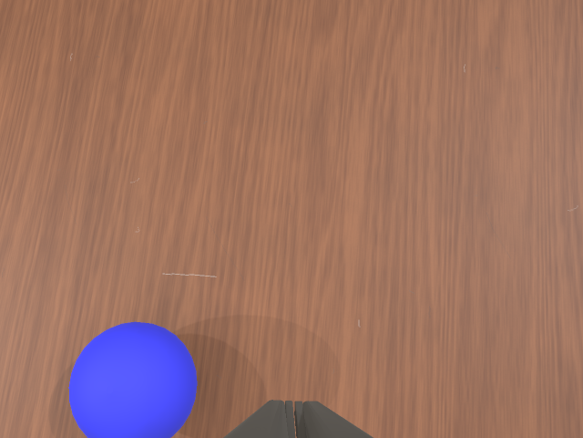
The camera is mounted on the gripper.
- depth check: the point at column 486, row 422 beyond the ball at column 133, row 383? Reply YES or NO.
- YES
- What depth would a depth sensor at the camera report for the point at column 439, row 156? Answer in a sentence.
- Measured from the camera, the point at column 439, row 156 is 33.2 cm away.
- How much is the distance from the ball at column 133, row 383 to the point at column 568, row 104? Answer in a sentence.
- The point at column 568, row 104 lies at a distance from the ball at column 133, row 383 of about 30.0 cm.
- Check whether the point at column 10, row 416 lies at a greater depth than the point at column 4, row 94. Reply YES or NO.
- NO
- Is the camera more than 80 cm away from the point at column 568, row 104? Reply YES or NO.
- NO
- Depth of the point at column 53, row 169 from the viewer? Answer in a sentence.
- The distance between the lens and the point at column 53, row 169 is 34.9 cm.
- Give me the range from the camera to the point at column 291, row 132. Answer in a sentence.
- The point at column 291, row 132 is at a depth of 34.3 cm.
